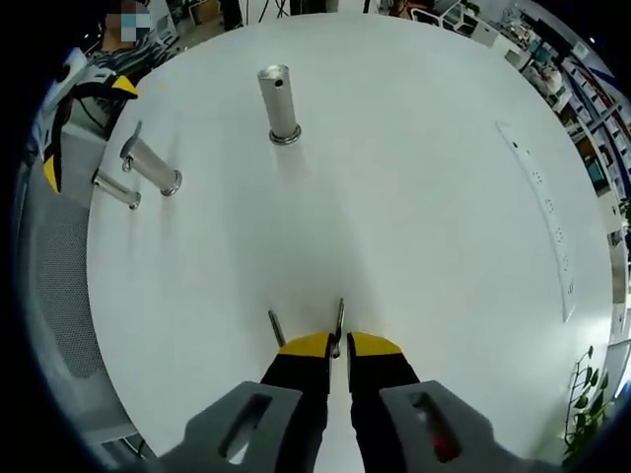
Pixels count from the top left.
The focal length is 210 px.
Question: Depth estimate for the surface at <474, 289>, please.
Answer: Approx. 129 mm

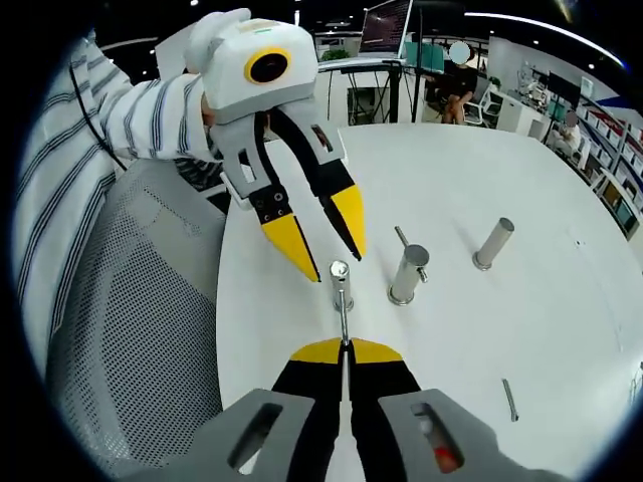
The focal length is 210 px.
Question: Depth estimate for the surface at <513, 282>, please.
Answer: Approx. 179 mm

